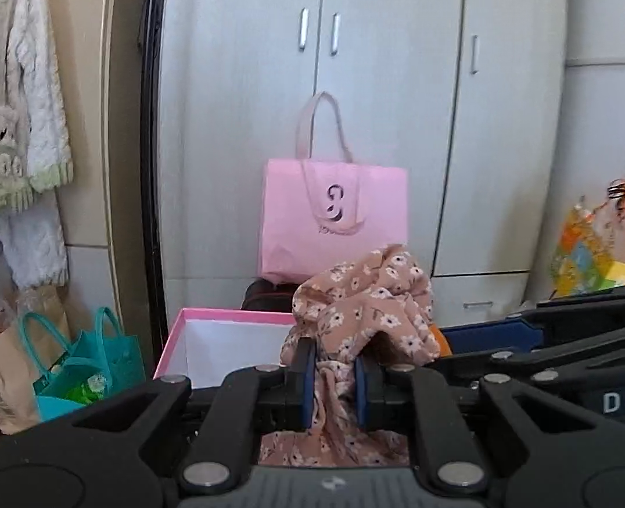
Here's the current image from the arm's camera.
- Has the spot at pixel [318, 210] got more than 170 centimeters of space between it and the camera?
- No
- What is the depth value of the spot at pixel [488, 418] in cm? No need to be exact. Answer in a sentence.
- From the lens, the spot at pixel [488, 418] is about 8 centimeters away.
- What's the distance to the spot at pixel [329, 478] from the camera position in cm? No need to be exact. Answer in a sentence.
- From the lens, the spot at pixel [329, 478] is about 6 centimeters away.
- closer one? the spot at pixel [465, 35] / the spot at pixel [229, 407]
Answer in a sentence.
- Checking the spot at pixel [465, 35] against the spot at pixel [229, 407], the one with less depth is the spot at pixel [229, 407].
